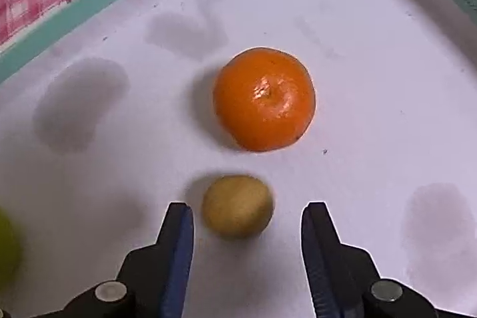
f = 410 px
### Hit the white tray located at x=436, y=162 sideways toward the farthest side edge of the frame. Which way is that, left or right?
Left.

### Does the right side of the frame lie nearer to the white tray located at x=436, y=162 than the left side does?
Yes.

